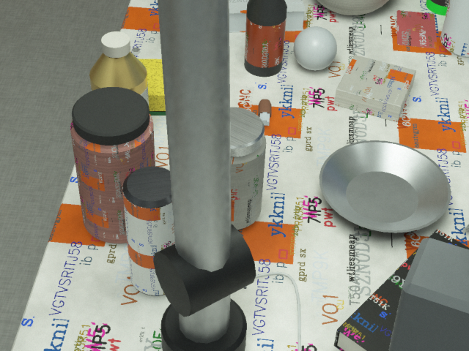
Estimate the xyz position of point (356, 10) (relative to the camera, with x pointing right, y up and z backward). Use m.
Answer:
(0.169, 0.229, -1.167)

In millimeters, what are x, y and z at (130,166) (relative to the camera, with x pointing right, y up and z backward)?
(-99, 9, -806)

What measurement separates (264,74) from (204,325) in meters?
0.45

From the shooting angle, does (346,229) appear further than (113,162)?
Yes

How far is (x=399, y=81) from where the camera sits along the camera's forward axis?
1055mm

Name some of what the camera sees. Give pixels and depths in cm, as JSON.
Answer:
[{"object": "plug", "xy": [264, 111], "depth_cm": 102.6}, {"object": "ball", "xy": [315, 48], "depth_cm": 106.8}]

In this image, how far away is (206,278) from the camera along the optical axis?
686 millimetres

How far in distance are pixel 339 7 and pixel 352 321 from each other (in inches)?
20.85

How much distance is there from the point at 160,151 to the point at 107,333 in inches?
10.23

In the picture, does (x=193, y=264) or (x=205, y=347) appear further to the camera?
(x=205, y=347)

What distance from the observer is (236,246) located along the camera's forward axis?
70.2cm

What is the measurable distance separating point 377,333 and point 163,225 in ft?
0.72

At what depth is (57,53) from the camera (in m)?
2.21

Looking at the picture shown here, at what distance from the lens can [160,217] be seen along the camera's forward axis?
0.75 metres

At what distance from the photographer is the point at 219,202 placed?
0.64m

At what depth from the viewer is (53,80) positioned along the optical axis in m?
2.12

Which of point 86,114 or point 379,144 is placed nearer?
point 86,114

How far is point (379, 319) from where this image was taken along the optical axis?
79.0cm
